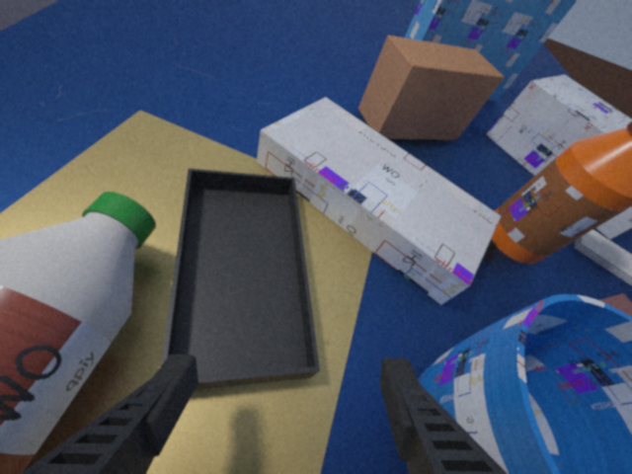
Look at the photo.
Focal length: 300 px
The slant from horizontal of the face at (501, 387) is 90°.
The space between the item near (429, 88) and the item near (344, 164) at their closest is 4.2 cm.
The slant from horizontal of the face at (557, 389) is 83°.
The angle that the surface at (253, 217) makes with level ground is 0°.
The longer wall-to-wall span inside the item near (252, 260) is 12.9 cm.
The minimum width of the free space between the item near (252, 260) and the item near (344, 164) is 0.4 cm.
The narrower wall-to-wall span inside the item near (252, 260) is 6.9 cm.
